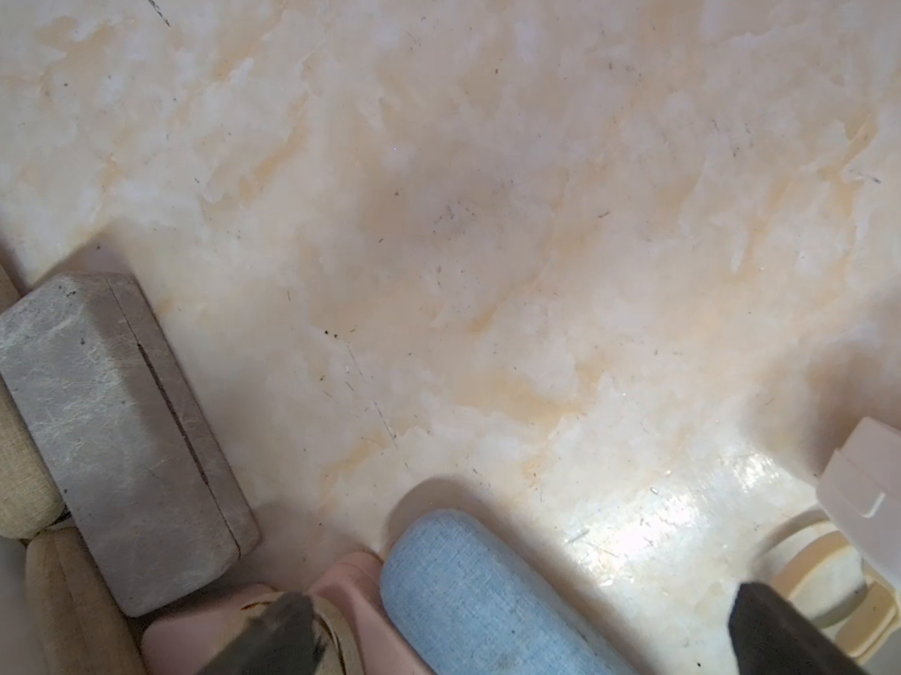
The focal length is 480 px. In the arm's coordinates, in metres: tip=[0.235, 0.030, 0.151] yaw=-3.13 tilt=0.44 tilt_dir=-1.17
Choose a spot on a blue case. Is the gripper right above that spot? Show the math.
Blue case: pixel (518, 654)
Where the gripper would land: (573, 450)
Error right in the image ~ -0.022 m
Error up in the image ~ -0.083 m
Image right, in the arm's axes = (cos(yaw), sin(yaw)) = (cos(-3.13), sin(-3.13)) = (-1.000, -0.012)
Image up, in the arm's axes = (-sin(yaw), cos(yaw)) = (0.012, -1.000)
Move = error right * image right + error up * image up = -0.022 * (-1.000, -0.012) + (-0.083) * (0.012, -1.000) = (0.021, 0.083) m
Goal = tip + move = (0.235, 0.030) + (0.021, 0.083) = (0.256, 0.113) m
Distance to move = sqrt(0.021**2 + 0.083**2) = 0.086 m
Lined up (within 0.02 m)? 0.086 >= 0.02, so no
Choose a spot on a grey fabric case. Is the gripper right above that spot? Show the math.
Grey fabric case: pixel (82, 354)
Where the gripper would land: (573, 450)
Error right in the image ~ -0.244 m
Error up in the image ~ 0.042 m
Image right, in the arm's axes = (cos(yaw), sin(yaw)) = (cos(-3.13), sin(-3.13)) = (-1.000, -0.012)
Image up, in the arm's axes = (-sin(yaw), cos(yaw)) = (0.012, -1.000)
Move = error right * image right + error up * image up = -0.244 * (-1.000, -0.012) + 0.042 * (0.012, -1.000) = (0.245, -0.039) m
Goal = tip + move = (0.235, 0.030) + (0.245, -0.039) = (0.480, -0.009) m
Distance to move = sqrt(0.245**2 + (-0.039)**2) = 0.248 m
Lined up (within 0.02 m)? 0.248 >= 0.02, so no
